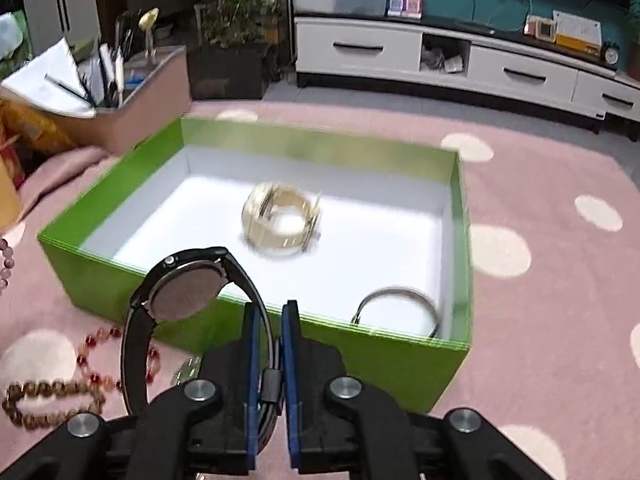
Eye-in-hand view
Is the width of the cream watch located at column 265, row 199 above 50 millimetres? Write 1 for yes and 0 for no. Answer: 1
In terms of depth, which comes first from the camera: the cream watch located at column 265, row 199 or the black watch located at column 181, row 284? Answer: the black watch
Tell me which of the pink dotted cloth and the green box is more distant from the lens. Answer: the pink dotted cloth
